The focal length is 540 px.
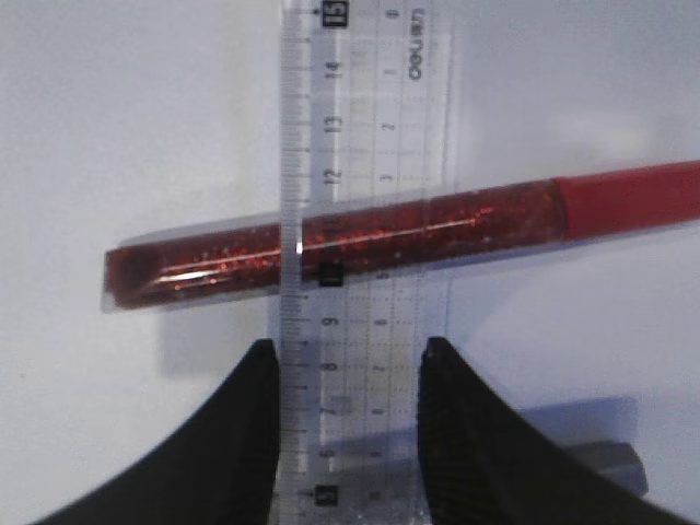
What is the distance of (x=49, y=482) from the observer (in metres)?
0.136

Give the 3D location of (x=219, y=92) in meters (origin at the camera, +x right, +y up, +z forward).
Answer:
(-0.029, 0.033, 0.118)

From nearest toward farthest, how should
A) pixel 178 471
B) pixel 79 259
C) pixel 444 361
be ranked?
pixel 178 471
pixel 444 361
pixel 79 259

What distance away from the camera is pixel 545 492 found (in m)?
0.065

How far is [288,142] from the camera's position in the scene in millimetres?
108

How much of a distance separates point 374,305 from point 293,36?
2.25 inches

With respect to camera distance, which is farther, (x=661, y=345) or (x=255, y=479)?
(x=661, y=345)

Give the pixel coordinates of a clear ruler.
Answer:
[362,130]

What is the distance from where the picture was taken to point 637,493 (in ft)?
0.409

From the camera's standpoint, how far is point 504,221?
0.366 feet

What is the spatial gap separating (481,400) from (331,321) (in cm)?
3.6

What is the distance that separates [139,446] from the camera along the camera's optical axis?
5.26 inches

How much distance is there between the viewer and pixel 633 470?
0.405 feet

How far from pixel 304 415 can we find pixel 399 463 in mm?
25

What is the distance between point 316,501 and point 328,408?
2.2 centimetres

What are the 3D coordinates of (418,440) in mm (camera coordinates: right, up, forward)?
(14, -43, 117)

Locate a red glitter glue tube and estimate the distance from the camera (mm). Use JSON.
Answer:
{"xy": [351, 246], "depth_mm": 110}

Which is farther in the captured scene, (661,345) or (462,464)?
(661,345)

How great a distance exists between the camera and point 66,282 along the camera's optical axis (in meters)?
0.126
